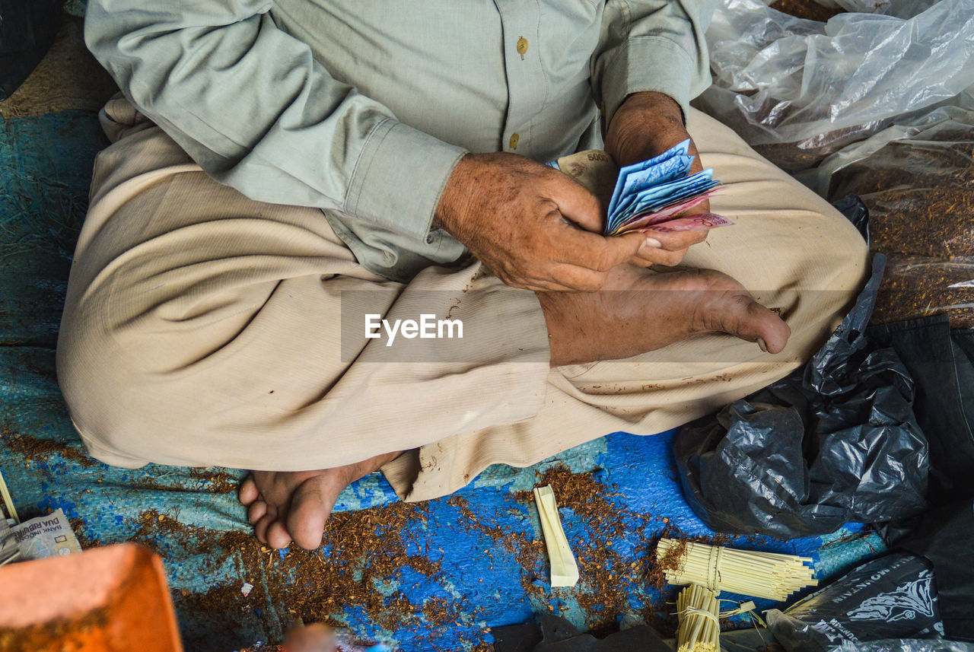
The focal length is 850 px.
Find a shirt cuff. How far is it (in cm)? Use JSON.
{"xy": [400, 178], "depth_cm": 68.1}
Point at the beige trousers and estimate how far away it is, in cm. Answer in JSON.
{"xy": [280, 340], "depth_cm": 72.4}
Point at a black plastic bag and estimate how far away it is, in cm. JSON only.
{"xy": [813, 443], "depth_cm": 85.6}
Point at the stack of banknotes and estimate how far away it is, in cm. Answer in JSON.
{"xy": [661, 195], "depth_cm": 64.3}
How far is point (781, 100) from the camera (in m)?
1.07
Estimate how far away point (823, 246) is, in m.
0.89
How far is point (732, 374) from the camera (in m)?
0.90
